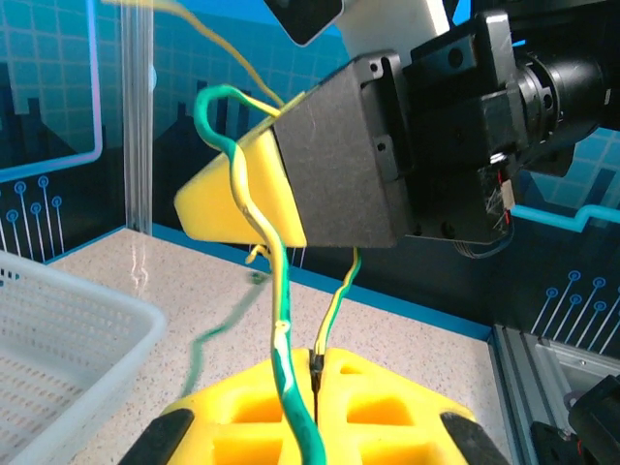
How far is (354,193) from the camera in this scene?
117 mm

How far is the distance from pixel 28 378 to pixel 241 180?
1.454 ft

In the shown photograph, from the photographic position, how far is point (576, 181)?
54.6cm

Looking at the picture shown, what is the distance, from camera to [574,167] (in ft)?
1.773

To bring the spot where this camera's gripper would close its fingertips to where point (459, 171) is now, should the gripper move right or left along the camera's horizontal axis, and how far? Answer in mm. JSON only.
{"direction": "right", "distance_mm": 46}

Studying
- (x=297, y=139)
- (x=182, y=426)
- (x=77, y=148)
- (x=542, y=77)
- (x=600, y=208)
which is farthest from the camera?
(x=77, y=148)

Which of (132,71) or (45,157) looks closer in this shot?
(45,157)

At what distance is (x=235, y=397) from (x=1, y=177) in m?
0.620

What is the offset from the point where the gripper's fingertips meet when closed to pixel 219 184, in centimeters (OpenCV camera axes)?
(-2.8, -4.8, 1.6)

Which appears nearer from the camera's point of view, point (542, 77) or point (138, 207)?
point (542, 77)

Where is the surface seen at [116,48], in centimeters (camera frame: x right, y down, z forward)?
(-33.1, -31.3, 63.8)

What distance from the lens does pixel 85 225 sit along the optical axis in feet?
2.236

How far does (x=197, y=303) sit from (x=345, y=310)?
0.235 m

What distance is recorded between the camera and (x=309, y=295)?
2.104 feet

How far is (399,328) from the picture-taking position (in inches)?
23.67

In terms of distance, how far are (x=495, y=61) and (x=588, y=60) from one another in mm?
96

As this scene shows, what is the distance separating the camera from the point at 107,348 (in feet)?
1.307

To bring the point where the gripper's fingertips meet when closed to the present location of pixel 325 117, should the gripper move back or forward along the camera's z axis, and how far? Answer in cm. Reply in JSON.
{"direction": "forward", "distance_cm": 1.8}

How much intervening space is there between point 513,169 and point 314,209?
0.217ft

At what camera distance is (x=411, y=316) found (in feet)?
2.139

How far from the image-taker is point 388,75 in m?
0.126

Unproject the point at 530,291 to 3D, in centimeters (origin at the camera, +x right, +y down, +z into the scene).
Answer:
(36.6, 9.8, 62.0)

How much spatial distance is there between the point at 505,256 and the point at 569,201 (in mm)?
123

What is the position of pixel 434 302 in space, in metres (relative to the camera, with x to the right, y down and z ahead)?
(0.225, 0.128, 0.679)

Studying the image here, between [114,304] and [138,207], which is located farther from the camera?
[138,207]

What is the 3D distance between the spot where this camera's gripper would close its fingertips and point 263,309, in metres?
0.507

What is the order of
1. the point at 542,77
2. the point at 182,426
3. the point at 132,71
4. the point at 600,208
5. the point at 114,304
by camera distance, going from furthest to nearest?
the point at 132,71
the point at 600,208
the point at 114,304
the point at 542,77
the point at 182,426
